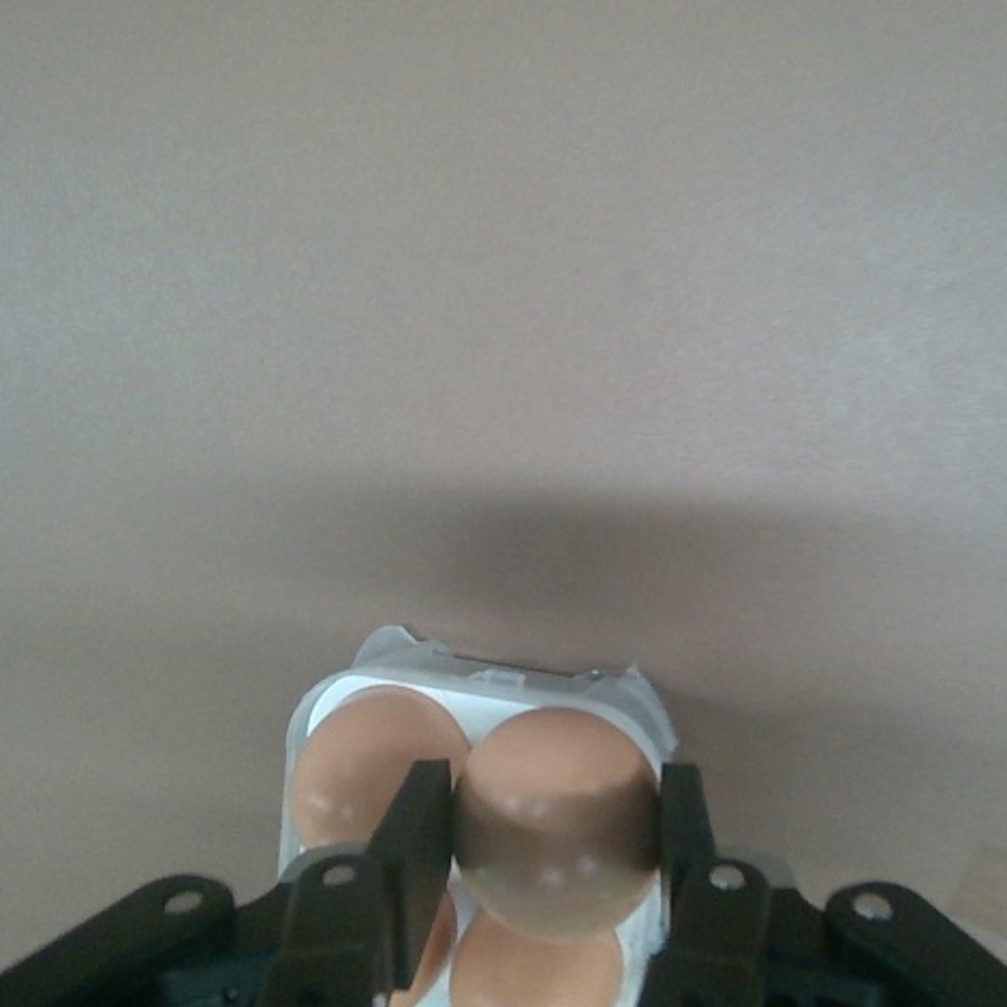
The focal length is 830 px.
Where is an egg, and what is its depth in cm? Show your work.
Position in the image: (355, 760)
Edge pixels: (291, 816), (441, 707)
Span in pixels = √((441 − 291)² + (816 − 707)²) = 185 px
Physical span ≈ 4.3 cm
Distance = focal length × physical span ÷ span in pixels = 830 × 4.3 ÷ 185 = 19.3 cm
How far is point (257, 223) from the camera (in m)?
0.248
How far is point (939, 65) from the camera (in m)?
0.212
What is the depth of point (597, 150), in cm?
22.9
